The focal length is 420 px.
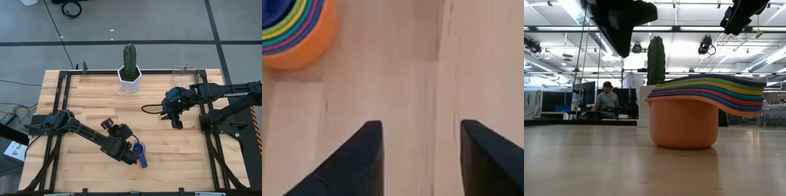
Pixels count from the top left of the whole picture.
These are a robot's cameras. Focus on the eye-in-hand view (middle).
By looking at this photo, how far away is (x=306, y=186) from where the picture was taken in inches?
2.76

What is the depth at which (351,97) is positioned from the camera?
33.6 cm

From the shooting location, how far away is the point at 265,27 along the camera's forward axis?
28.0 centimetres

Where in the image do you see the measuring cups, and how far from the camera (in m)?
[263,12], 0.291 m

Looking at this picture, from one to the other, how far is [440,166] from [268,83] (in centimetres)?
15.5

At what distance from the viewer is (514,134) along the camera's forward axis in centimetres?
31.6

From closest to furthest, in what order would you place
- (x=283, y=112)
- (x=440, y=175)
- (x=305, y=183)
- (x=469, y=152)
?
1. (x=305, y=183)
2. (x=469, y=152)
3. (x=440, y=175)
4. (x=283, y=112)

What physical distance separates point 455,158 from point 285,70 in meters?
0.154

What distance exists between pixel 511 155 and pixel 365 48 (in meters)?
0.267

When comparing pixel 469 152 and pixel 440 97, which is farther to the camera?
pixel 440 97

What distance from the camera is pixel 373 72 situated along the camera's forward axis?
33.8cm

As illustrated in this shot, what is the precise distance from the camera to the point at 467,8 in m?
0.340

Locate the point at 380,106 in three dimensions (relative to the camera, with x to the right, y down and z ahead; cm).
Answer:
(-1.0, 0.6, 33.2)

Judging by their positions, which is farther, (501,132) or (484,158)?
(501,132)

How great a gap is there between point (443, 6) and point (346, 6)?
8.2 cm

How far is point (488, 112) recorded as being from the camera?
0.321 meters

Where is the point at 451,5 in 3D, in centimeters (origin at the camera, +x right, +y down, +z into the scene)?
(4.8, -7.6, 34.2)

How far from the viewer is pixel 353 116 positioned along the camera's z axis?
0.332 meters
